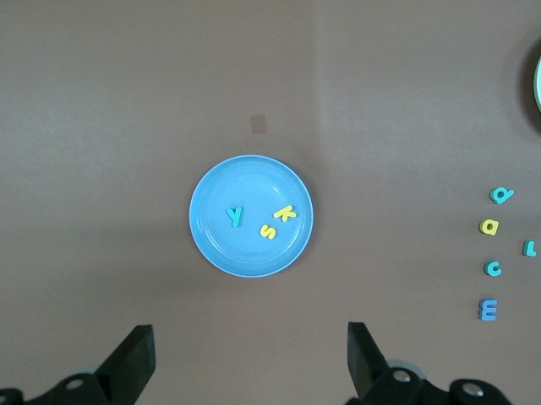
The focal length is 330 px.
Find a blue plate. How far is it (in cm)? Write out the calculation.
Position in the image: (248, 232)
Edge pixels: (189, 216), (313, 216)
Size in pixels = 313 - 189 = 124 px
True size ≈ 19.6 cm
Depth = focal length * true size / size in pixels = 330 * 19.6 / 124 = 52.2 cm
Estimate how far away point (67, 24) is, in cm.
51.0
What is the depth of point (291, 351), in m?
0.570
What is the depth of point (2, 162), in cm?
53.5
